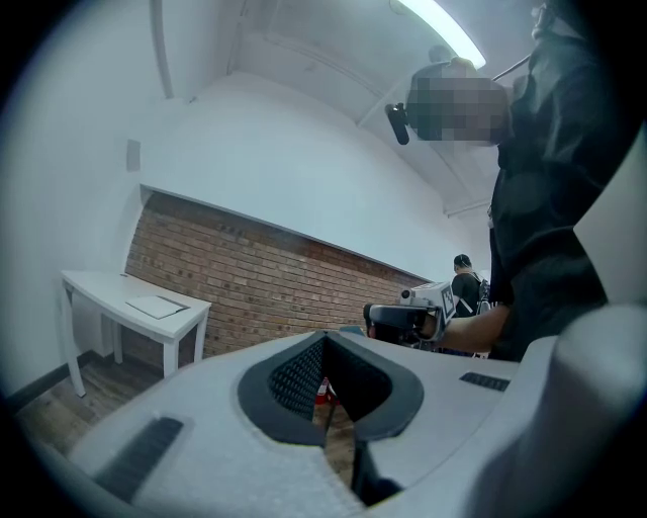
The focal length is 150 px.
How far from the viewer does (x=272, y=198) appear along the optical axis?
1.057 metres

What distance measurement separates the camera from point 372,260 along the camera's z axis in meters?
1.496

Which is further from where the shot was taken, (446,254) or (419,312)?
(446,254)

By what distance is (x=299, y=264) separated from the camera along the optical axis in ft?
4.085

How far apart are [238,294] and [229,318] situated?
189 mm

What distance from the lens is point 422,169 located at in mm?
2034

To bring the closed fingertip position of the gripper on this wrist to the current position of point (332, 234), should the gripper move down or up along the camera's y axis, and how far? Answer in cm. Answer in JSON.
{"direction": "up", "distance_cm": 22.9}

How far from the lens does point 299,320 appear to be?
1210 mm

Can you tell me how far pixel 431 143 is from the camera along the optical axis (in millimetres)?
1584

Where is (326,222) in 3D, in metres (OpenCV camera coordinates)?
(0.030, -0.274, 1.237)

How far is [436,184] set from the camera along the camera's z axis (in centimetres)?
222.6

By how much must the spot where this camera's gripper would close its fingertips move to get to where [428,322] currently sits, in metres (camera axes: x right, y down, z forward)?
(0.175, 0.063, 0.112)

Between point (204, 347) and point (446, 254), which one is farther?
point (446, 254)

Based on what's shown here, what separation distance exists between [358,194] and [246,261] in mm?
1175

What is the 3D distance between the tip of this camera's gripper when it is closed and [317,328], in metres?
1.309

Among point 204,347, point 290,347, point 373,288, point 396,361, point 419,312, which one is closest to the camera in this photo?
point 396,361

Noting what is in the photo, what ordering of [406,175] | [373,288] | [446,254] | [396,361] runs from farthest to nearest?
1. [446,254]
2. [406,175]
3. [373,288]
4. [396,361]

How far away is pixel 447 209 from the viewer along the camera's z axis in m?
2.416

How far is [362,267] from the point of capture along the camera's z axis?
1.515 m

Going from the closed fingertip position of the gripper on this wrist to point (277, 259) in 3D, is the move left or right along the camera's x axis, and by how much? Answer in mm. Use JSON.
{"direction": "left", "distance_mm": 360}

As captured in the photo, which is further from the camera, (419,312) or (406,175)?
(406,175)

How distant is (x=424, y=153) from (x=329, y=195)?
1.819 m

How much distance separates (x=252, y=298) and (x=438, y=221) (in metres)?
2.852

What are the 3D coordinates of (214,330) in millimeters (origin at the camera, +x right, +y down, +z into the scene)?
(-795, 556, 928)

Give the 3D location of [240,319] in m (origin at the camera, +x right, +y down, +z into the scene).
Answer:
(-0.613, 0.477, 1.012)

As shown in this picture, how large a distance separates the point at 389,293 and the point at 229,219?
1.780 m

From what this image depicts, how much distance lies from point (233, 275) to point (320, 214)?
0.824 m
